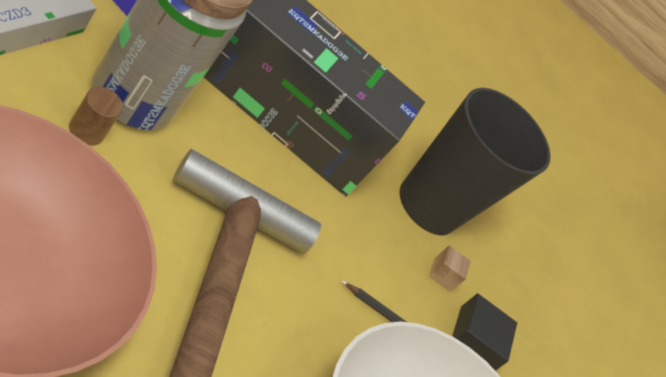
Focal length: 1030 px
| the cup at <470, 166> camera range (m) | 0.801 |
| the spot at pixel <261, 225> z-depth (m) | 0.742 |
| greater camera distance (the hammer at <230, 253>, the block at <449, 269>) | block |
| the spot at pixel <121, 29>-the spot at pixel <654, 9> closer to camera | spot at pixel <121, 29> |
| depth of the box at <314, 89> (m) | 0.788 |
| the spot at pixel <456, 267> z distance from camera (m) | 0.821 |
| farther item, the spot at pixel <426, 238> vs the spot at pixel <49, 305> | spot at pixel <426, 238> |
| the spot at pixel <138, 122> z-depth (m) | 0.736 |
